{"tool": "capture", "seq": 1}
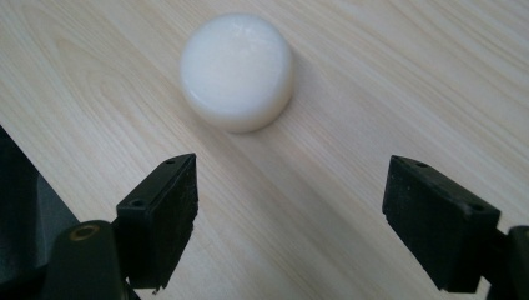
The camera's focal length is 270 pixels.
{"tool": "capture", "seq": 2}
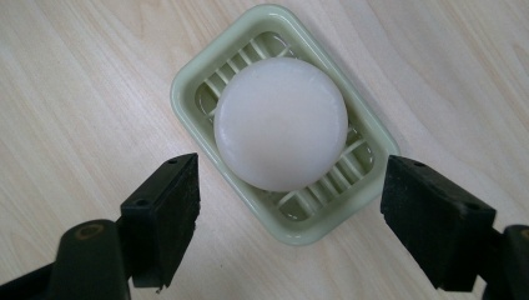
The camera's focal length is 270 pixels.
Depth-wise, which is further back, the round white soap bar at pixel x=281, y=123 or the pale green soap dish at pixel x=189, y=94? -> the pale green soap dish
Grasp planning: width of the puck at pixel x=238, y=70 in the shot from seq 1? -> 6.5 centimeters
